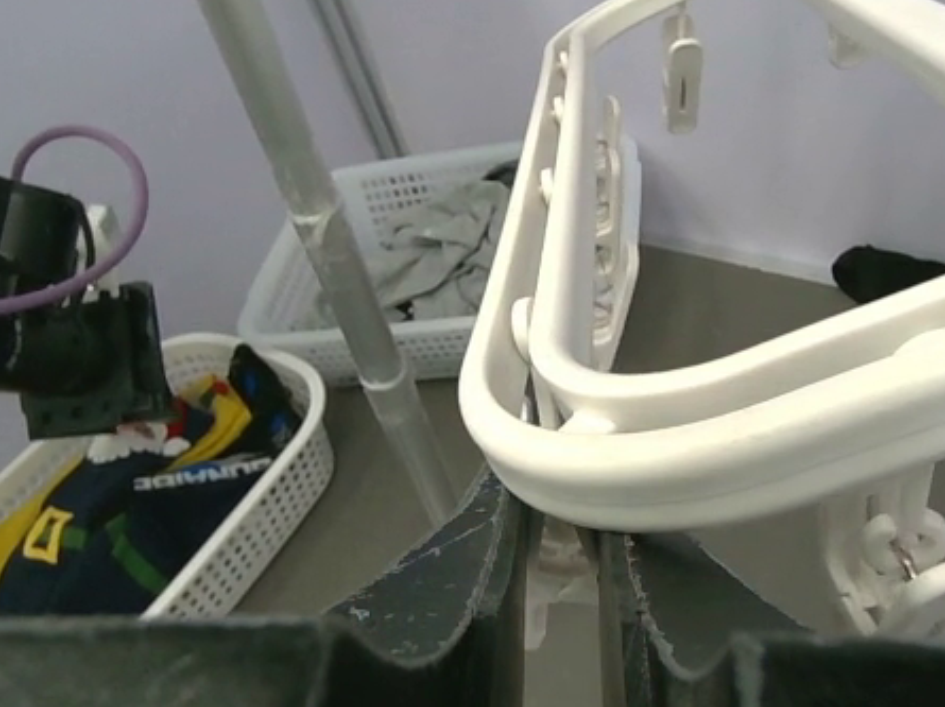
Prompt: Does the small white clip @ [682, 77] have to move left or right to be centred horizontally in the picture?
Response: left

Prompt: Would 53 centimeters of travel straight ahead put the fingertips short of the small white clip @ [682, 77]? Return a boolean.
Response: False

